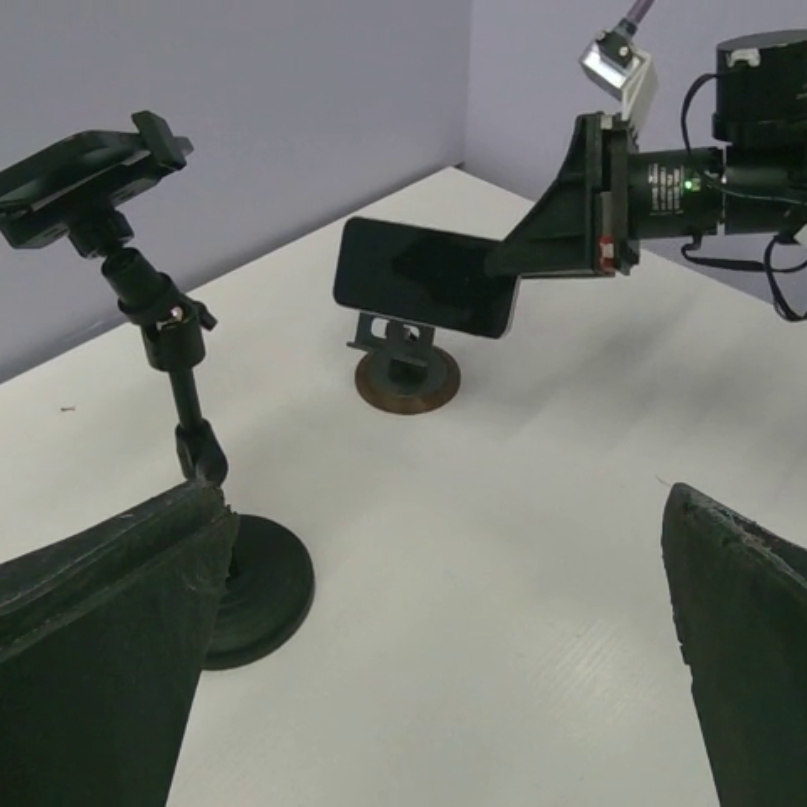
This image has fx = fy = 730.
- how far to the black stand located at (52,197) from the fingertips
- About 247 millimetres
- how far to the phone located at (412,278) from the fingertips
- About 409 millimetres
